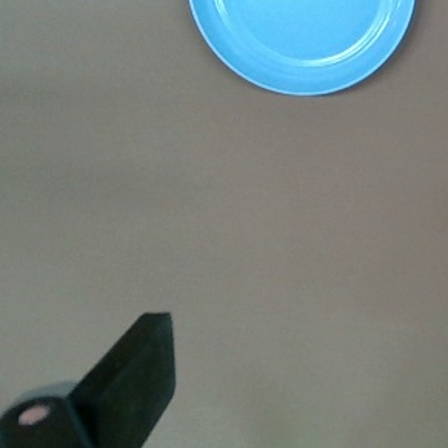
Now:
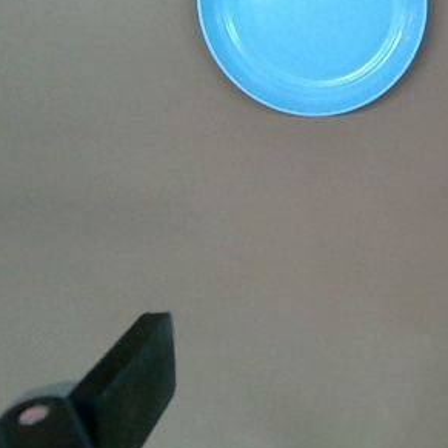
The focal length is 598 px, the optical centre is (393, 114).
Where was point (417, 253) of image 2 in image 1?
[392, 239]
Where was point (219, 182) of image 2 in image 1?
[198, 155]
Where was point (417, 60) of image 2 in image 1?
[403, 47]
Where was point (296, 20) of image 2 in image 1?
out of view
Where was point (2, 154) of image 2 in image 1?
out of view
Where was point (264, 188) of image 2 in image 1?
[242, 164]
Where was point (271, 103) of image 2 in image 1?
[254, 80]
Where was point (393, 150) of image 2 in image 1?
[374, 134]
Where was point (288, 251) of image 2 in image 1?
[263, 229]
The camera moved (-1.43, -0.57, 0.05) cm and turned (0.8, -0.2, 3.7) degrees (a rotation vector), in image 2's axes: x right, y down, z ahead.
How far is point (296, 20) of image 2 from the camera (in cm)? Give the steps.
In image 1: out of view, so can't triangulate
Depth by eye: about 53.4 cm
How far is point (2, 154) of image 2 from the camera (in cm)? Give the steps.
In image 1: out of view, so can't triangulate
Depth by eye: about 56.5 cm
